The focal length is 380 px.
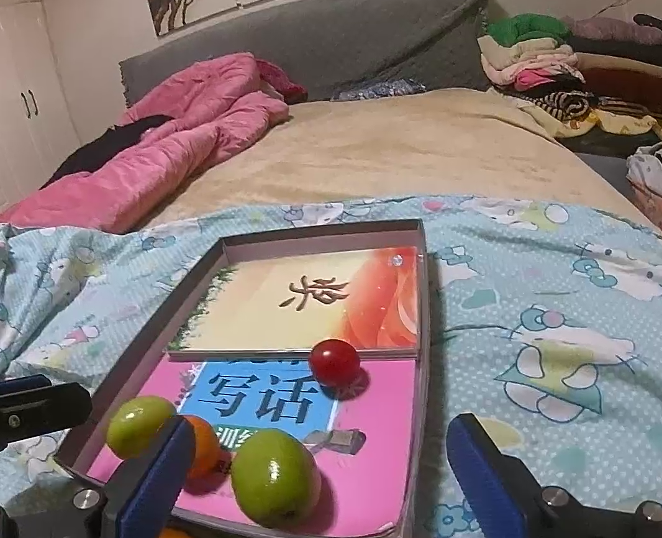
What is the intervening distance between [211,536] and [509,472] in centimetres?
15.5

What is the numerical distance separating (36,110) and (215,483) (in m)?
2.893

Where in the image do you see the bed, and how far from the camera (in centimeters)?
(420, 148), 71.7 centimeters

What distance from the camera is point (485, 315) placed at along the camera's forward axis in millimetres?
265

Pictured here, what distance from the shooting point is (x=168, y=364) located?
290mm

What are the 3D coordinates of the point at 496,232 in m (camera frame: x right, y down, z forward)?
(0.169, -0.041, 0.364)

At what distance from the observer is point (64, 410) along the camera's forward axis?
0.395 ft

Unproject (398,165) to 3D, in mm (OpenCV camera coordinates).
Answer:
(117, -183, 645)

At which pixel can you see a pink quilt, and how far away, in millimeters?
(197, 136), 904 millimeters

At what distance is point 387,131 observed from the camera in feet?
2.929

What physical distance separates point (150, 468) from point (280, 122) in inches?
56.62

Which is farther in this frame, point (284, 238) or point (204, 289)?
point (284, 238)

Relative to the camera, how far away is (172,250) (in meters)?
0.476

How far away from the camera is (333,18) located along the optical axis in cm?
166.4

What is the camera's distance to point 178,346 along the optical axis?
0.958 ft

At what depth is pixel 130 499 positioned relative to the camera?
0.065 m

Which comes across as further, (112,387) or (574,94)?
(574,94)

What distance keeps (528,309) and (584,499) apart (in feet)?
0.493

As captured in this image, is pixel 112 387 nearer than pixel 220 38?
Yes
